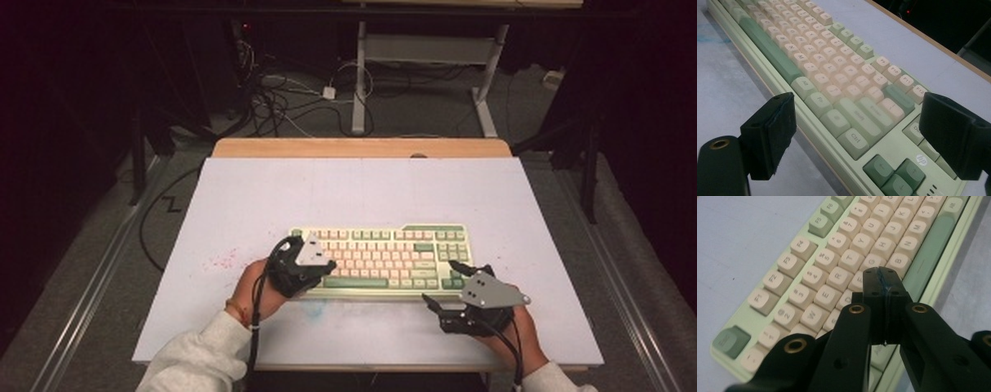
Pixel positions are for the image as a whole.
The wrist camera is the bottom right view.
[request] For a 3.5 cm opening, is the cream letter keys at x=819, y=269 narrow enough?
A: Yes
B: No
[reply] A
